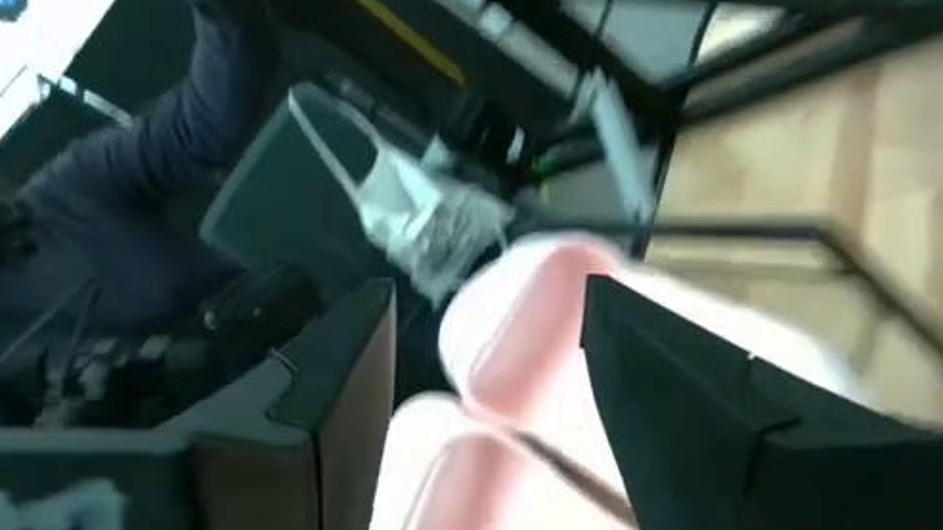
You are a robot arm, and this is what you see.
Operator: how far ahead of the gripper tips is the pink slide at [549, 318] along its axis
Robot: 15.4 centimetres.
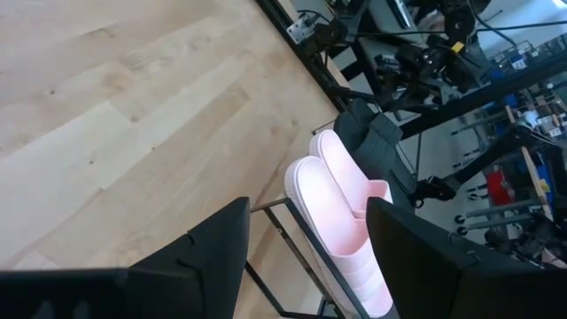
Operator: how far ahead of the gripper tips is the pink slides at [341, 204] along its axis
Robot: 28.0 centimetres.
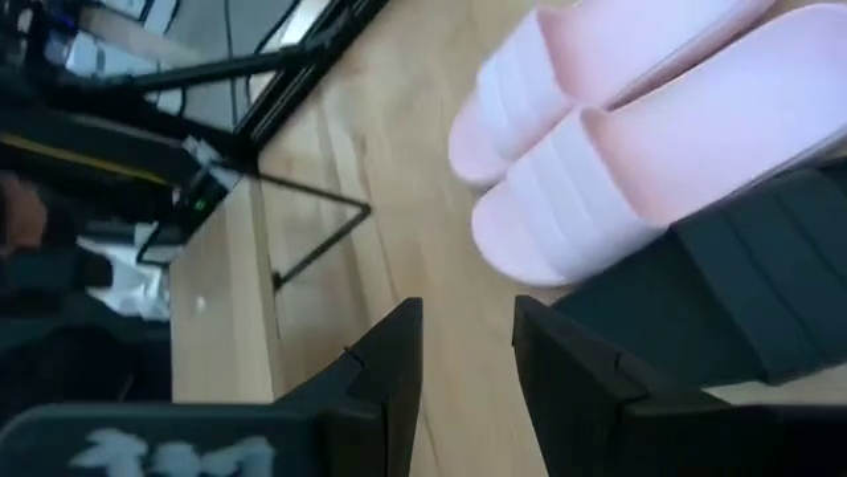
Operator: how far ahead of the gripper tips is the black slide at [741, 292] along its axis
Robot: 8.9 centimetres.
